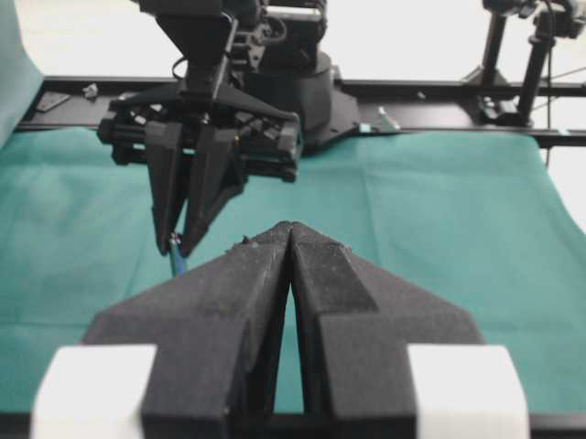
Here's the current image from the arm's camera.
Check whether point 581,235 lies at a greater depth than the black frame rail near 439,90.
No
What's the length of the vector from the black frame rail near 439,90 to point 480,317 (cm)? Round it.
Approximately 40 centimetres
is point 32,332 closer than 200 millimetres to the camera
No
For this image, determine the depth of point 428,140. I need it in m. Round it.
Approximately 0.67 metres
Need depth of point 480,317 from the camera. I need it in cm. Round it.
Approximately 47 centimetres
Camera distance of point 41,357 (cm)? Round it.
Approximately 43 centimetres
